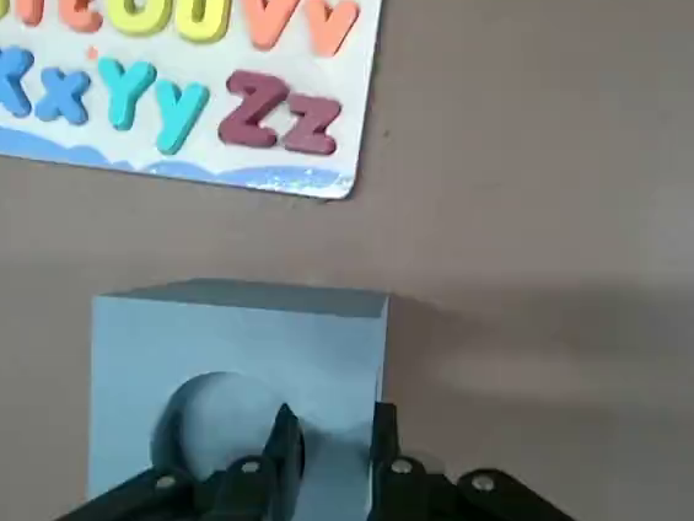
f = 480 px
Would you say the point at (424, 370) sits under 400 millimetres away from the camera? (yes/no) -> Yes
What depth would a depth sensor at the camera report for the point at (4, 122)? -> ~247 millimetres
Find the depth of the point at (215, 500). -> ~96 millimetres
